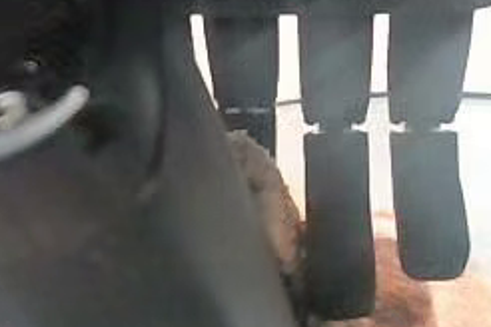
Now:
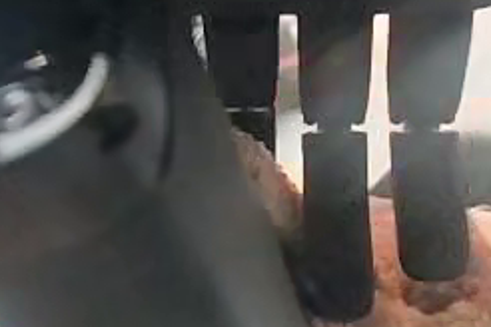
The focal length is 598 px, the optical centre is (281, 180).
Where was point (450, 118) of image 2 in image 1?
on the gripper
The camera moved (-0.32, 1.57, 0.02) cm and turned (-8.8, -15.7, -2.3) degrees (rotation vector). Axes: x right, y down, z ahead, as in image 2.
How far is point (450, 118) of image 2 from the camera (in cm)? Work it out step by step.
Same point in image 1: it moves with the camera, so can't triangulate
Depth ≈ 10.9 cm
